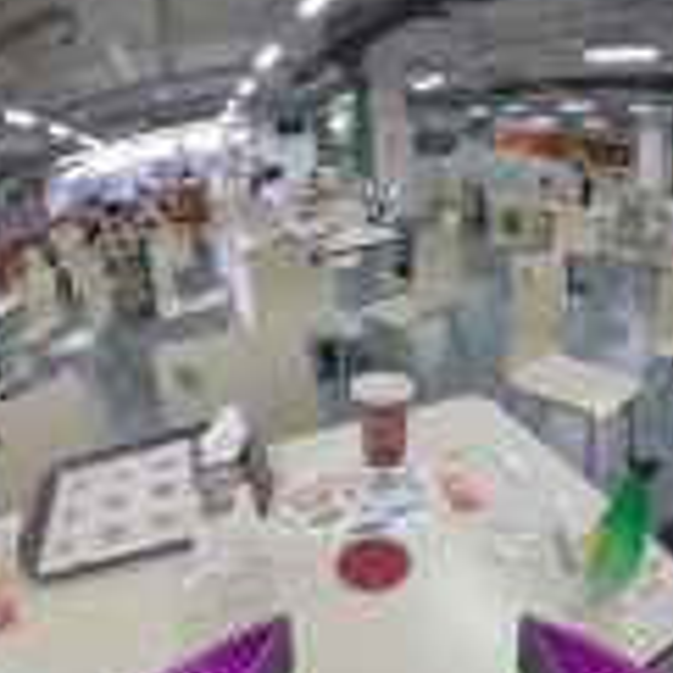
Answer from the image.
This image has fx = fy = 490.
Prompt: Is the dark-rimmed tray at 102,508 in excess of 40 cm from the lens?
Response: yes

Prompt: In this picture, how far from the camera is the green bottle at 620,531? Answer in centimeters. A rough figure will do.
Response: ~37 cm

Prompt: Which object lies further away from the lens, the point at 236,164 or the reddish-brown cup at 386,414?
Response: the point at 236,164

